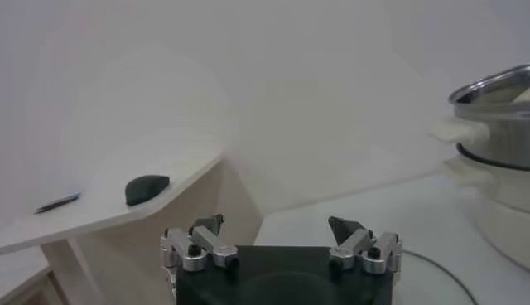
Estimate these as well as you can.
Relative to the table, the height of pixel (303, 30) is forty-two centimetres.
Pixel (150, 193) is twenty-two centimetres above the table.
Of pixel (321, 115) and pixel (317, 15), pixel (317, 15) is higher.
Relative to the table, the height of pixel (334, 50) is thirty-five centimetres.
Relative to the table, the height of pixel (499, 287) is zero centimetres.
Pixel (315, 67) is thirty-three centimetres above the table.
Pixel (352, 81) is twenty-seven centimetres above the table.
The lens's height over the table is thirty-one centimetres.
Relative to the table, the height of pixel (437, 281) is zero centimetres.
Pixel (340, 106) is twenty-three centimetres above the table.
